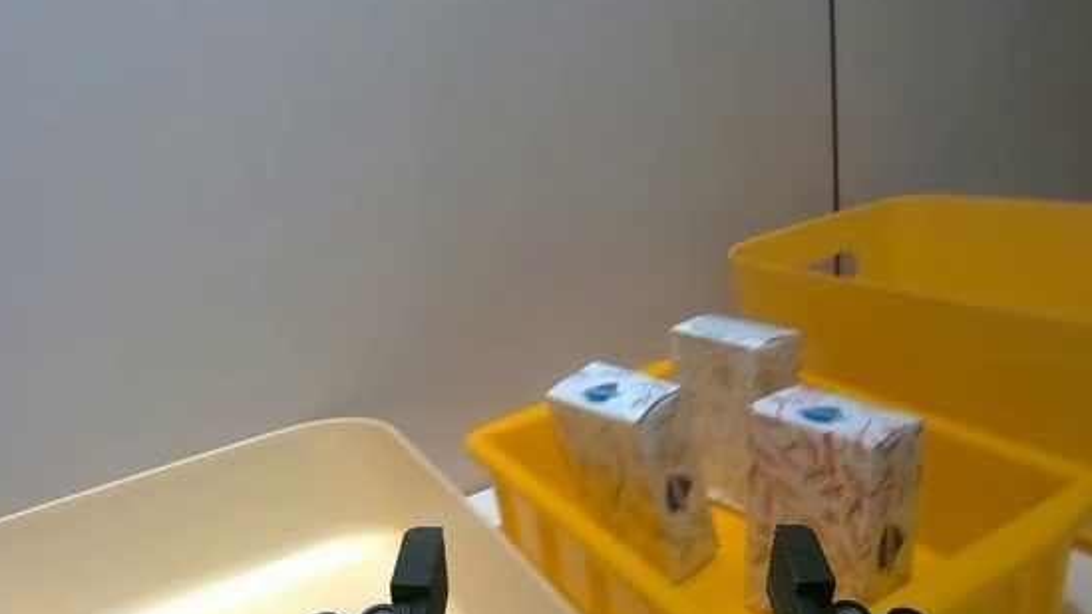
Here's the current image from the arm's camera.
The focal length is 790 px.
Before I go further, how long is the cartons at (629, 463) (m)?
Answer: Roughly 0.112m at its longest.
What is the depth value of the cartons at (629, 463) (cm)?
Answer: About 35.2cm from the camera.
